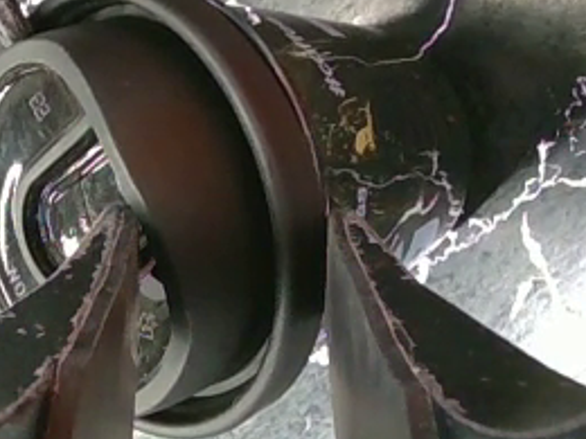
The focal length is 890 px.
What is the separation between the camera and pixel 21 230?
165 millimetres

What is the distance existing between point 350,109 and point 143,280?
0.052 m

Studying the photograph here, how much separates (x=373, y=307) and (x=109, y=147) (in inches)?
2.13

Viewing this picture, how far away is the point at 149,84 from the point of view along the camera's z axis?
0.463 ft

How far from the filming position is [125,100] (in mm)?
138

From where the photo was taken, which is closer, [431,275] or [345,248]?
[345,248]

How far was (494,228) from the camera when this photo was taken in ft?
0.754

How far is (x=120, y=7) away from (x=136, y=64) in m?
0.016

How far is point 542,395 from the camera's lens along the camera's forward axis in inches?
3.01

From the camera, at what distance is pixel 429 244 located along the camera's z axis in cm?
21.7

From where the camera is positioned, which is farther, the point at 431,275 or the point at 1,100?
the point at 431,275

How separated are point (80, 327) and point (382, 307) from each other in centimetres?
3.4

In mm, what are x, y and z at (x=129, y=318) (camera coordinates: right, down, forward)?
(-23, 13, 123)

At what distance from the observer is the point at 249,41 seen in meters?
0.143

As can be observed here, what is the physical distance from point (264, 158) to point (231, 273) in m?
0.019

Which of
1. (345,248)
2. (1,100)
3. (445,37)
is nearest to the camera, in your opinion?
(345,248)

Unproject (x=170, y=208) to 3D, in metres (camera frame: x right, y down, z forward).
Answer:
(-0.019, -0.002, 0.135)

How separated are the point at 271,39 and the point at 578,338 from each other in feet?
0.388

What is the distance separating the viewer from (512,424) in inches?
2.62

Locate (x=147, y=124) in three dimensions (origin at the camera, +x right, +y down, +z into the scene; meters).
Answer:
(-0.023, -0.015, 0.138)

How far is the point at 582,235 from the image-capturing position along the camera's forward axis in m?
0.217

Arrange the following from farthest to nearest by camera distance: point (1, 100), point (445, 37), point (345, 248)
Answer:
point (445, 37) > point (1, 100) > point (345, 248)
